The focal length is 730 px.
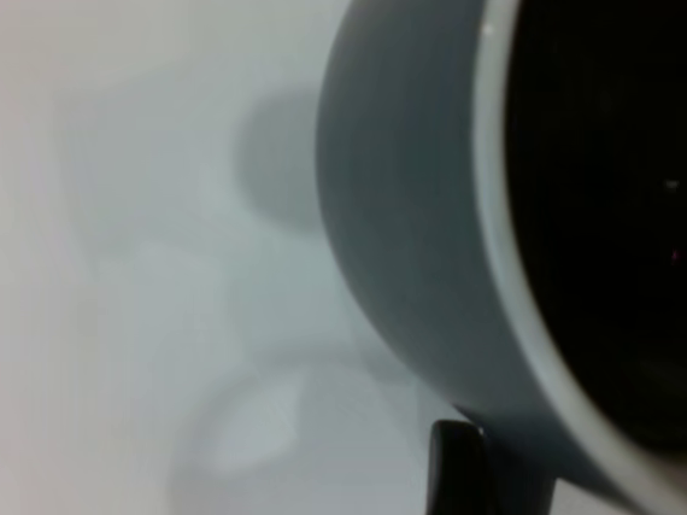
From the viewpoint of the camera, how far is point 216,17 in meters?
0.148

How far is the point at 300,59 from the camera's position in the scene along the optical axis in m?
0.151

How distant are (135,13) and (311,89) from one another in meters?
0.038

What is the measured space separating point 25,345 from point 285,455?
0.195 ft

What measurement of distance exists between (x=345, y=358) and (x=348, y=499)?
32 millimetres

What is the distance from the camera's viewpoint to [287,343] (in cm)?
15.8

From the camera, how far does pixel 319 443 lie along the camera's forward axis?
161mm

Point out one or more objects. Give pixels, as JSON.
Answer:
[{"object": "cup", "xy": [412, 205]}]

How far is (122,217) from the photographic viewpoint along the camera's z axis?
0.150 m

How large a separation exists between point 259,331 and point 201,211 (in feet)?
0.093

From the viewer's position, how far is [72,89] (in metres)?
0.146

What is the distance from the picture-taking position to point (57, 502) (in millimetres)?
155

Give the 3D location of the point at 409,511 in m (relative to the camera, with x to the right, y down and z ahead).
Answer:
(0.015, 0.057, 0.166)

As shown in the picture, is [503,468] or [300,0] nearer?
[503,468]

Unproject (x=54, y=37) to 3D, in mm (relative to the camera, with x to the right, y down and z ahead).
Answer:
(-57, -43, 145)

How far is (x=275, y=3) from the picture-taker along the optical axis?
14.9cm

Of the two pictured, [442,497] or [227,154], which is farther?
[227,154]
